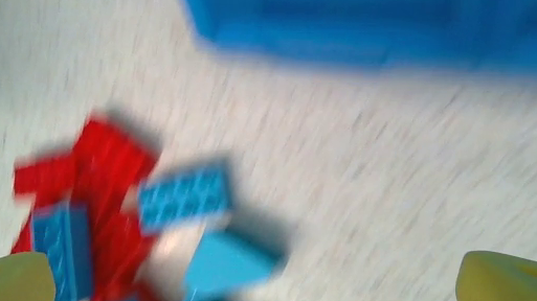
### Relative to the small light blue plastic brick near column 186, row 194, is a leftward gripper move in the camera view a move toward or away from it?
A) away from
B) toward
B

### Laying a cloth over one half of the frame, left or right, which half leaves the small light blue plastic brick near column 186, row 194 covered?
A) left
B) right
A

